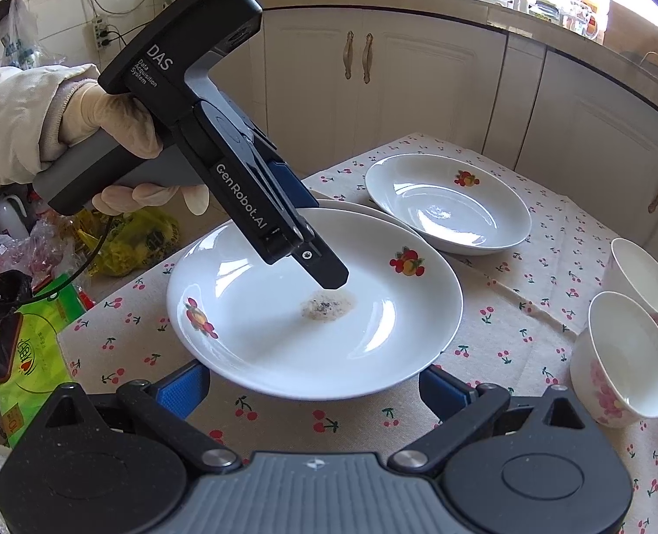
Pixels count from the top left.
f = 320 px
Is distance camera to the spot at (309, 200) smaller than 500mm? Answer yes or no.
yes
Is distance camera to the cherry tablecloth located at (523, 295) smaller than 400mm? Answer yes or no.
yes
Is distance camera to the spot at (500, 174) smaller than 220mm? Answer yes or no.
no
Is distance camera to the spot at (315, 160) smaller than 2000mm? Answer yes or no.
yes
